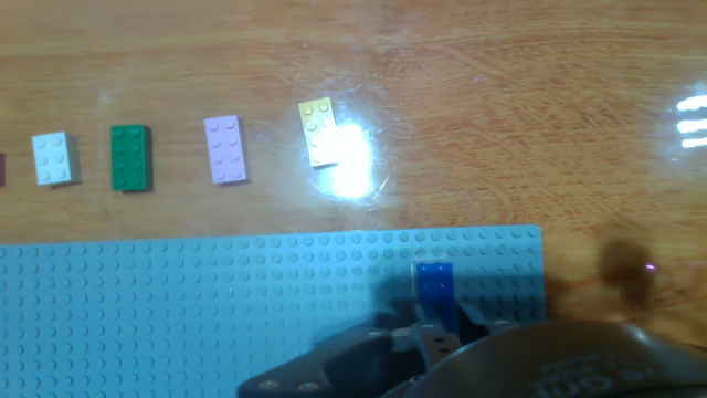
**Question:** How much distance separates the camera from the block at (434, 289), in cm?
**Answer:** 23.7

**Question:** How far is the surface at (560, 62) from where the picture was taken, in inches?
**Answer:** 10.1

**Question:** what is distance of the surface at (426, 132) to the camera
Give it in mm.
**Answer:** 254

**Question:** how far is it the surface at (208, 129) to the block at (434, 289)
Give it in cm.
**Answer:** 13.4

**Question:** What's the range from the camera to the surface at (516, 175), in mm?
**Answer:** 253

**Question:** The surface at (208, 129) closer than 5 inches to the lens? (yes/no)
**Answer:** No.

